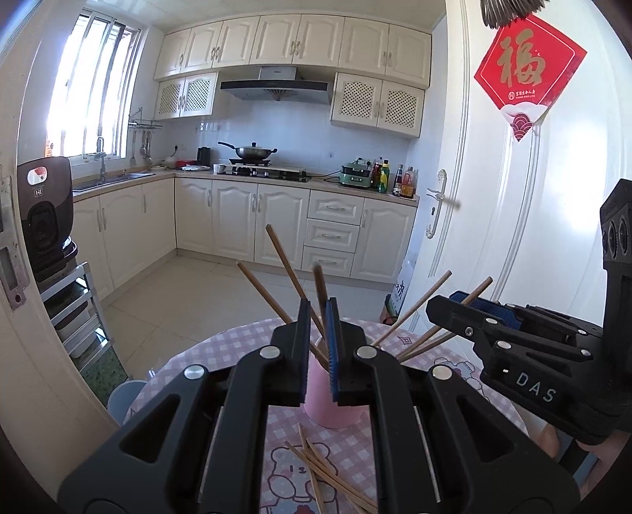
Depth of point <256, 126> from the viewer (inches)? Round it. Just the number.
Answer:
83
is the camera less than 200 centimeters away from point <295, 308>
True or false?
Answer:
true
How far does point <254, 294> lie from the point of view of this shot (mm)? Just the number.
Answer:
1683
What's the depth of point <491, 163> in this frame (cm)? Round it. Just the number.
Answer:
50
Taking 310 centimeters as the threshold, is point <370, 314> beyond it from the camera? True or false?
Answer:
false
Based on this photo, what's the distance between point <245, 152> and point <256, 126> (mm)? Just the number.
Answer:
423
